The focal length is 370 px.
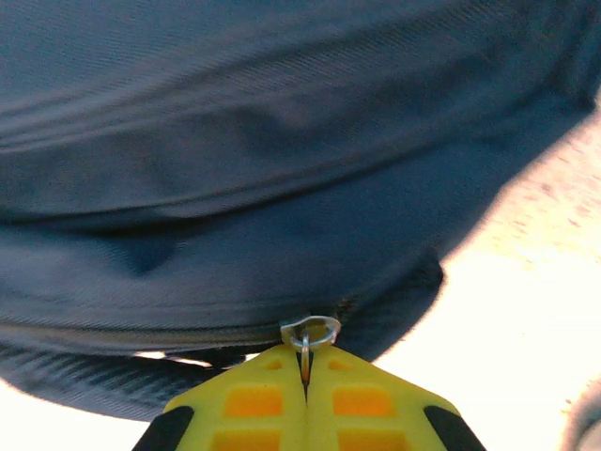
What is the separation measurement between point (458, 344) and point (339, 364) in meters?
0.113

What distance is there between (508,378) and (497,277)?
48 mm

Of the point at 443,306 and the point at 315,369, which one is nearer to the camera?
the point at 315,369

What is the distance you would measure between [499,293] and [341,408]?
13.0 cm

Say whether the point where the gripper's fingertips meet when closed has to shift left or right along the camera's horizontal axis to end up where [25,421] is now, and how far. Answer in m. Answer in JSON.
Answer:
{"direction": "left", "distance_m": 0.133}

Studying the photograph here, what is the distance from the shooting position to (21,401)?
17.4 cm

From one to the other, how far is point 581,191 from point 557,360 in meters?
0.079

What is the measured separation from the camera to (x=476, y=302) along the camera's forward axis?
0.556 feet

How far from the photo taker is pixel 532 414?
0.559 ft

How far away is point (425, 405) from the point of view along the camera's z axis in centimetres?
6.3

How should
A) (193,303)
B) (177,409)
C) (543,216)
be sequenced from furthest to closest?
1. (543,216)
2. (193,303)
3. (177,409)

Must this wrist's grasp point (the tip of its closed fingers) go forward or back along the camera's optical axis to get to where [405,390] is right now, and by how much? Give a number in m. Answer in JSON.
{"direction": "back", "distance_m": 0.025}

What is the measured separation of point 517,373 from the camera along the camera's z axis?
0.170m

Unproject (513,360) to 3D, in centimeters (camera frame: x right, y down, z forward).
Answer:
(9.9, 6.1, 17.0)

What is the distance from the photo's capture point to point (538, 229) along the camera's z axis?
16.8cm

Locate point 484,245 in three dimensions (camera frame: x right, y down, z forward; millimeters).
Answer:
(84, 8, 169)

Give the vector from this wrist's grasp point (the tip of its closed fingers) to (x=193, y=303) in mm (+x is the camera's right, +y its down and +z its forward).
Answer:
(-37, -10, 28)

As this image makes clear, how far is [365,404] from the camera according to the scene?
0.071m

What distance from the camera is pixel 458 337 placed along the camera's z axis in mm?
170

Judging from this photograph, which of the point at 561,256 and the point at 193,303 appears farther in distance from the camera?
the point at 561,256

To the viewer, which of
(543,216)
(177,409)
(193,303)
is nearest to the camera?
(177,409)

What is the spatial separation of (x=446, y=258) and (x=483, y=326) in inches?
1.50

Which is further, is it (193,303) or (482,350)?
(482,350)

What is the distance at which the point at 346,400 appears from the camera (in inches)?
2.80

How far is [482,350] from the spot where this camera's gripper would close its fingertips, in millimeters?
115

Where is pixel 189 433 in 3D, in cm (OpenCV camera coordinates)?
(-1.7, 3.1, 5.6)

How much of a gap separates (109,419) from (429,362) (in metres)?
0.154
